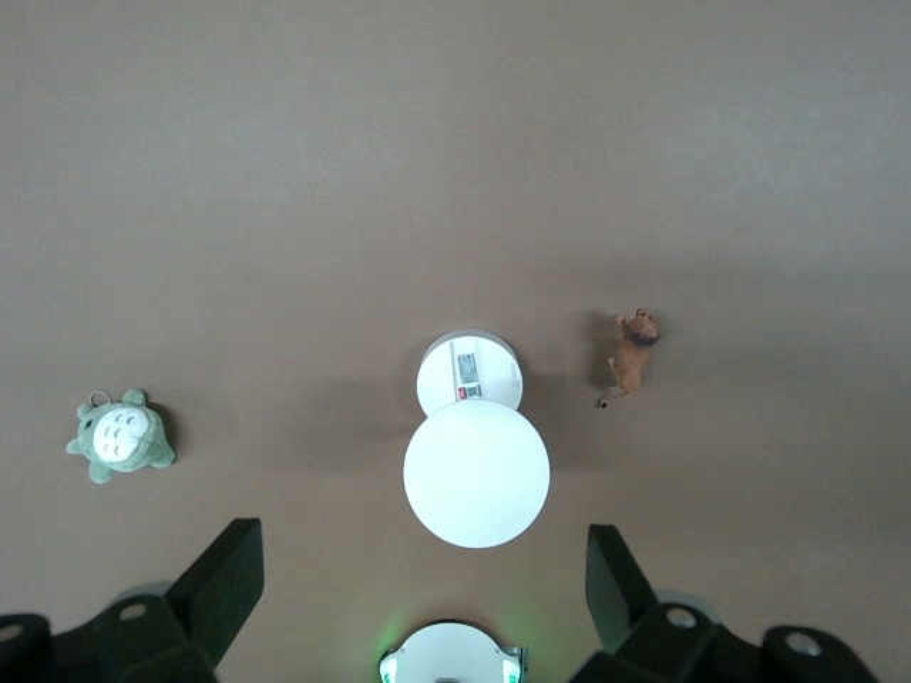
To line up with the small reddish-brown lion statue, the gripper must shift right.
Ignoring sideways offset, the small reddish-brown lion statue is ahead of the fingertips along the approach axis by 0.402 m.
